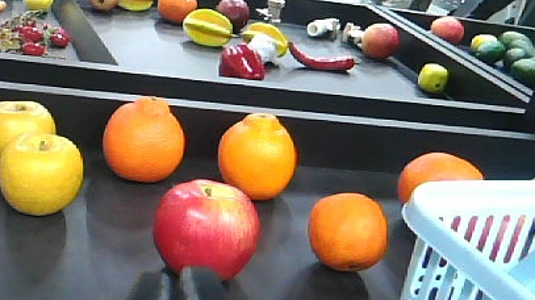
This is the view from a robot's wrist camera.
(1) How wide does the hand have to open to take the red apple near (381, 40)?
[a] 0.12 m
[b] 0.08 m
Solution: [b]
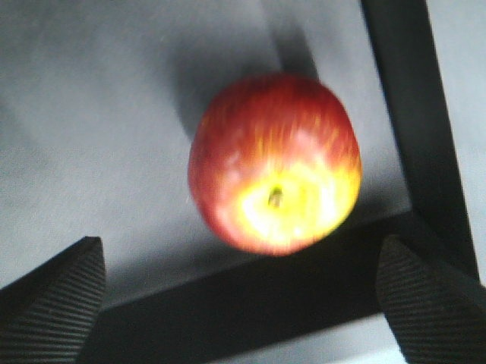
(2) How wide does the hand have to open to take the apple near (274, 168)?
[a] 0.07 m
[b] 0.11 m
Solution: [a]
